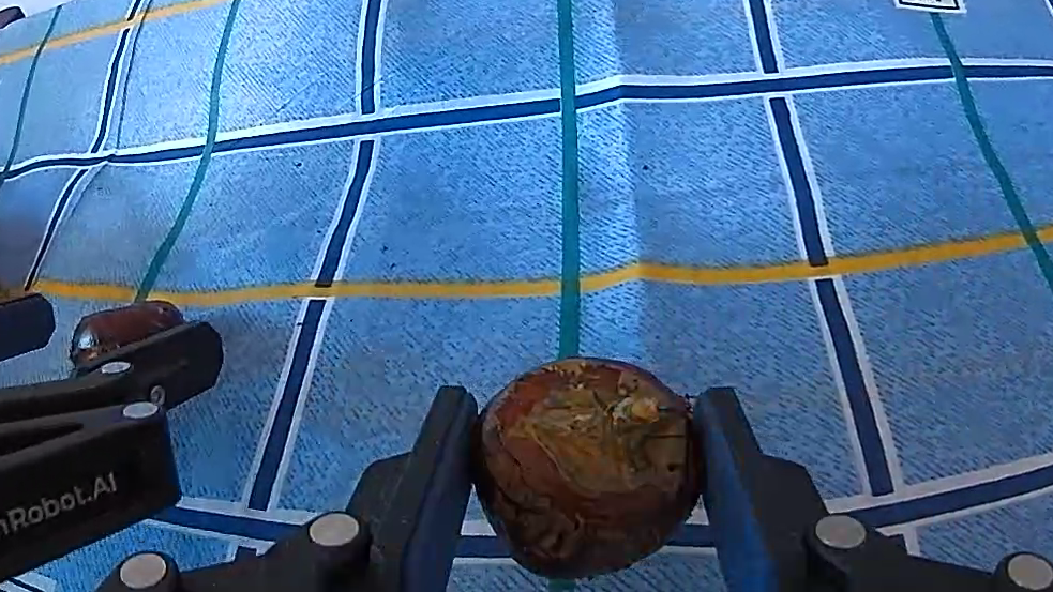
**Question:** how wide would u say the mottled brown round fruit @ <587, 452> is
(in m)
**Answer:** 0.037 m

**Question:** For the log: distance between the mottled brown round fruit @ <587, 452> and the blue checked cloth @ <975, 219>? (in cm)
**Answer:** 16.3 cm

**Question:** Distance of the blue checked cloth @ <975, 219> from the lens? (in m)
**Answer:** 0.191 m

